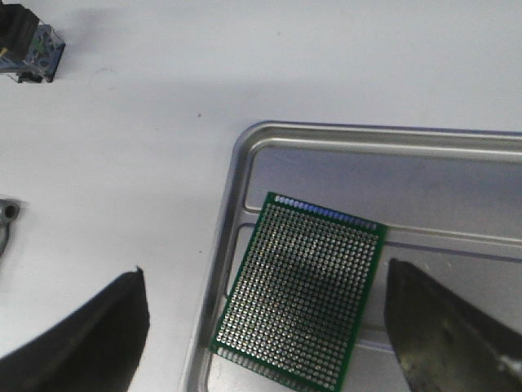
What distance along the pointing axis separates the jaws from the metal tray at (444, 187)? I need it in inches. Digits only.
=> 3.2
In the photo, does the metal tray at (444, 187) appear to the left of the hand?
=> No.
